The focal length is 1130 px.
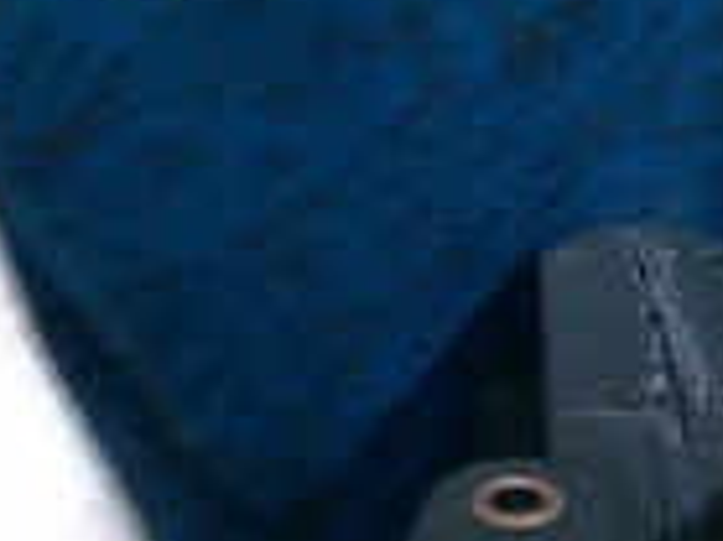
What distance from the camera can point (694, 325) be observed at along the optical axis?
88 mm

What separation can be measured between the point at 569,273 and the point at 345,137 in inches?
0.93

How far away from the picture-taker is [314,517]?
4.11 inches

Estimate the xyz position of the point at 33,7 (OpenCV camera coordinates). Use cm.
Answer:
(-2.9, -2.4, 10.6)

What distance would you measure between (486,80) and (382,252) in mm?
19

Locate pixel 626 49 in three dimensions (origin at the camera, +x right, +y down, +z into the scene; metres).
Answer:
(0.027, -0.023, 0.112)

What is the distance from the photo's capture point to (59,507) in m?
0.131

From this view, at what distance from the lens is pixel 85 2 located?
0.117 meters

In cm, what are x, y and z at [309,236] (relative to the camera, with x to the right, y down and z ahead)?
(-0.4, -0.3, 10.1)

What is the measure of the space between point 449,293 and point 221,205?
2.2 centimetres

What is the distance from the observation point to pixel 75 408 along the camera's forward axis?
0.135m

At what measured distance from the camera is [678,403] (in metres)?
0.079

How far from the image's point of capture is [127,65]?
11.2 centimetres

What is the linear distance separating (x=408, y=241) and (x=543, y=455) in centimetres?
2.4

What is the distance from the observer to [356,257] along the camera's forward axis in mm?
102

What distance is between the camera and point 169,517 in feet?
0.358
